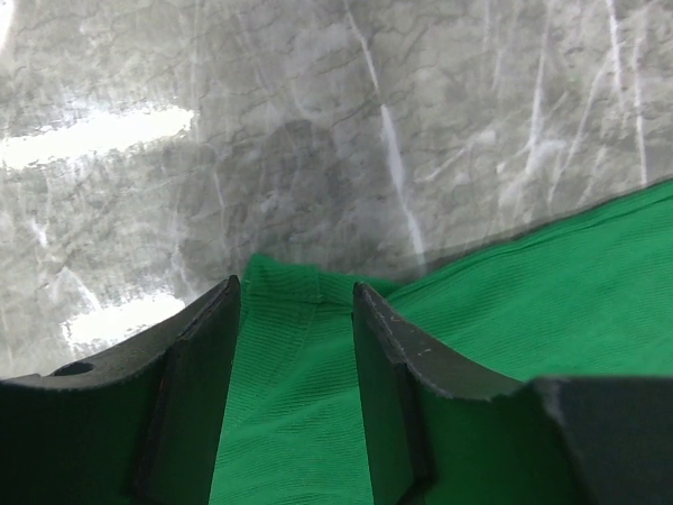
Input: Along the approach direction, how far is the green cloth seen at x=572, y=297 past the fingertips, in cm?
Output: 2.5 cm
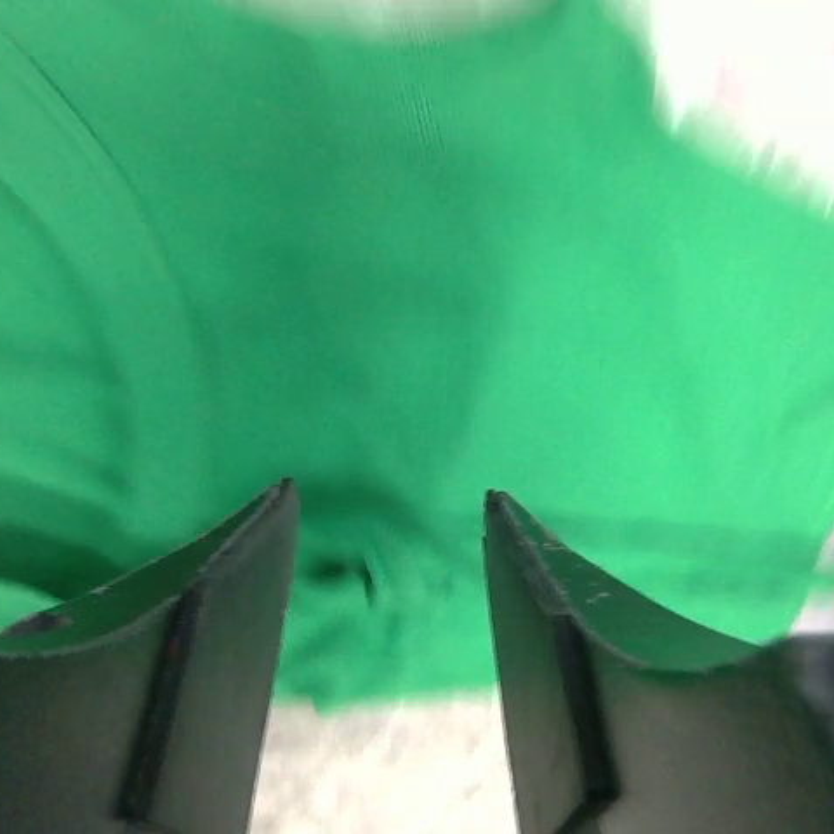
Input: Along the approach direction, how far is the green cloth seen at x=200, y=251 past the fingertips, in cm?
Output: 7.3 cm
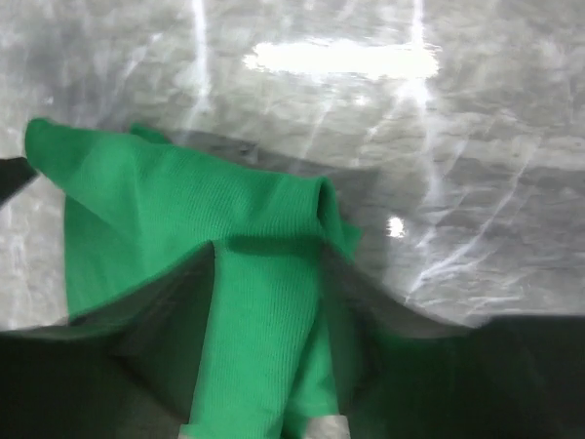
Input: Along the approach direction, how far is the green cloth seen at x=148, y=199 past the fingertips, in cm?
Output: 3.1 cm
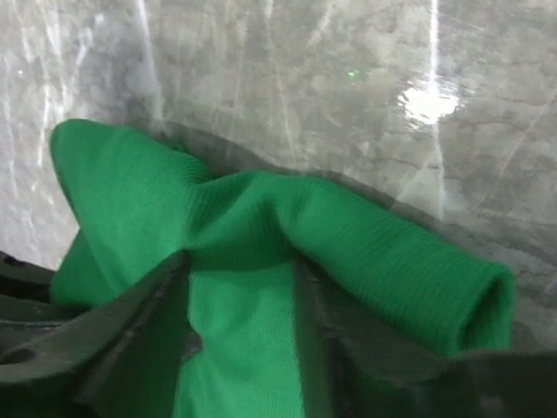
Input: Along the approach direction, how far is the green cloth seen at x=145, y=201 past the fingertips, in cm?
Output: 2.3 cm
